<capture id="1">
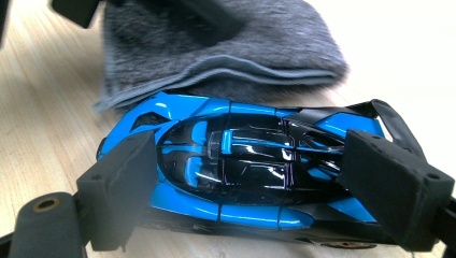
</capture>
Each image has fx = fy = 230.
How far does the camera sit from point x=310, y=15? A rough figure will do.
Point x=310, y=15 sits about 15 centimeters away.

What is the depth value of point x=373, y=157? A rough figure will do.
Roughly 7 centimeters.

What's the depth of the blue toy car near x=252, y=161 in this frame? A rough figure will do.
The depth is 10 centimeters.

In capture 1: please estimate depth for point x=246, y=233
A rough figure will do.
It's roughly 10 centimeters from the lens.

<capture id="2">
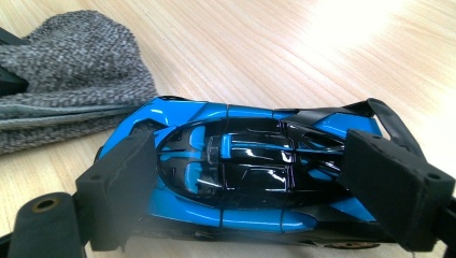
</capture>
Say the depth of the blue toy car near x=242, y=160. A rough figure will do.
About 10 centimeters.

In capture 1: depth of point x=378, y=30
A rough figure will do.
Somewhere near 21 centimeters.

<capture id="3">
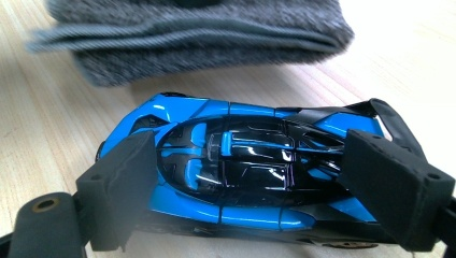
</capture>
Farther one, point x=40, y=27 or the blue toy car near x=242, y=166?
Looks like point x=40, y=27.

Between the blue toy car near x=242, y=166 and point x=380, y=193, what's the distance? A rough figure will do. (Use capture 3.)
~5 centimeters

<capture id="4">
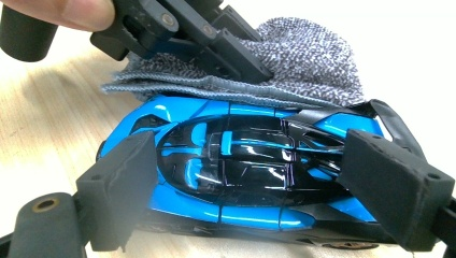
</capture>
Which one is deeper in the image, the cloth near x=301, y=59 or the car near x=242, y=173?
I'd go with the cloth.

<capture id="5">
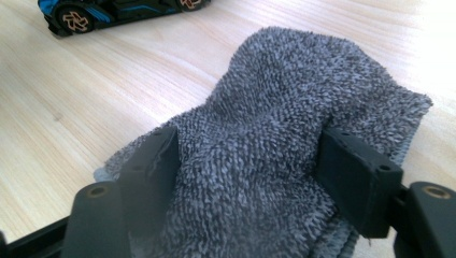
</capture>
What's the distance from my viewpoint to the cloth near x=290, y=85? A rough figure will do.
It's 9 centimeters away.

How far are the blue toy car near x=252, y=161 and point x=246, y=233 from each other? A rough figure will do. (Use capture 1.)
About 3 centimeters apart.

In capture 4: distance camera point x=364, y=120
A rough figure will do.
The camera is 11 centimeters from point x=364, y=120.

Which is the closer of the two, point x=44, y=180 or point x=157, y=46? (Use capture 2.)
Looks like point x=44, y=180.

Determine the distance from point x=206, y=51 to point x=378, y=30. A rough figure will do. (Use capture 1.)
roughly 17 centimeters

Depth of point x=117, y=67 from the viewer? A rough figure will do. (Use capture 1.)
Depth: 13 centimeters.

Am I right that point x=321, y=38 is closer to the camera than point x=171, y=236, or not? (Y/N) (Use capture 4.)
N.

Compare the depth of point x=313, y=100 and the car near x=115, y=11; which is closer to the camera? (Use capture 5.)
The closer one is point x=313, y=100.

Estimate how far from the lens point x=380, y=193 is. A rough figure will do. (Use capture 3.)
7 centimeters or so.

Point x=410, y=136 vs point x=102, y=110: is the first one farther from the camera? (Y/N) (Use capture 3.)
N.

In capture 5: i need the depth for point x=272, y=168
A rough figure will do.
Its depth is about 8 centimeters.

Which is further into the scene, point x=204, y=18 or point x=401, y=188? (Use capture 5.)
The farther one is point x=204, y=18.

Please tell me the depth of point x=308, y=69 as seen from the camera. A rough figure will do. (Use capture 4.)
That's 13 centimeters.

